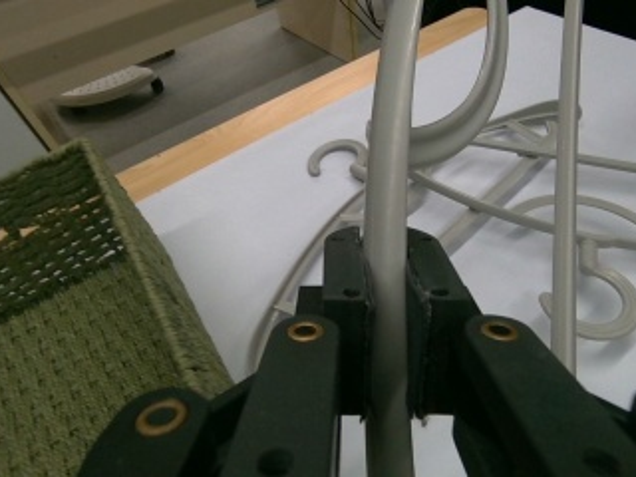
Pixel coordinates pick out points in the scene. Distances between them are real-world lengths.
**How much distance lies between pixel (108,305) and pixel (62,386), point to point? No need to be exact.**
0.07m.

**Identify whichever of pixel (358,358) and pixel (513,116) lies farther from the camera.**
Pixel (513,116).

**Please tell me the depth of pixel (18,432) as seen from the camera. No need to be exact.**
0.31m.

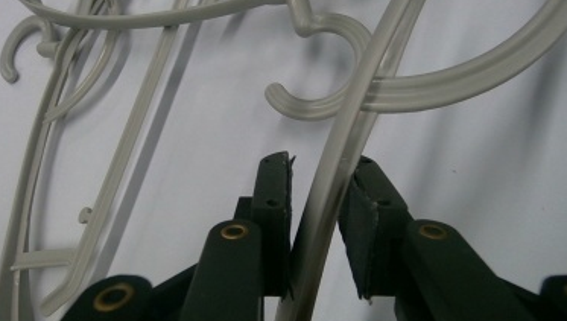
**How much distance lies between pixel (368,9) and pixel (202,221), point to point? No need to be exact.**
0.17m.

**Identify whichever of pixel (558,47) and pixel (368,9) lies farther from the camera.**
Pixel (368,9).

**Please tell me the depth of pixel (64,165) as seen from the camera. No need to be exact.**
0.24m.

